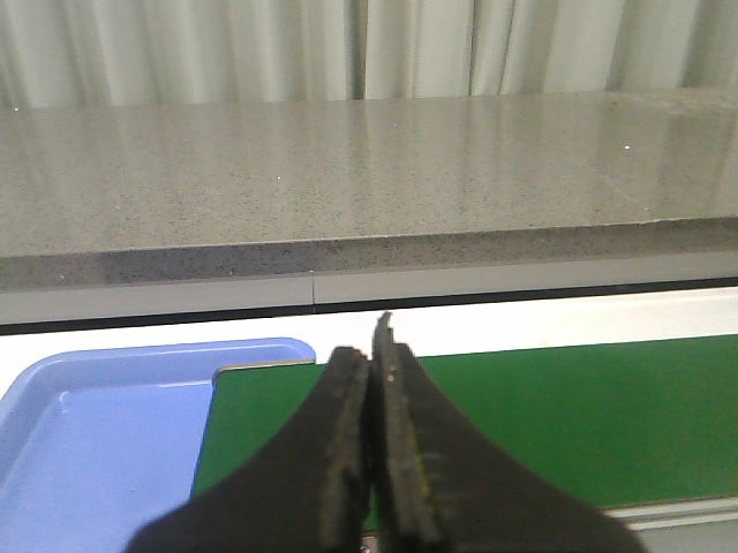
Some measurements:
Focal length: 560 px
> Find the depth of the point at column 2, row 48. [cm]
107.1
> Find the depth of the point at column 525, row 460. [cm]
36.3
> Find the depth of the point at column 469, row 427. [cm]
8.3
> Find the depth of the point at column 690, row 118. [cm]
93.1
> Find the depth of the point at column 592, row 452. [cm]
36.8
